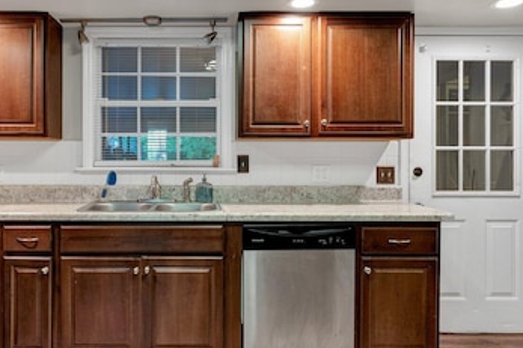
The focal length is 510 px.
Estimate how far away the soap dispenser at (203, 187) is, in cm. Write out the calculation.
Opposite edges: (203, 174), (203, 204)
Real size ~ 19.7 cm
Size in pixels = 204 - 174 = 30 px
Distance from the camera = focal length * real size / size in pixels = 510 * 19.7 / 30 = 334.9 cm
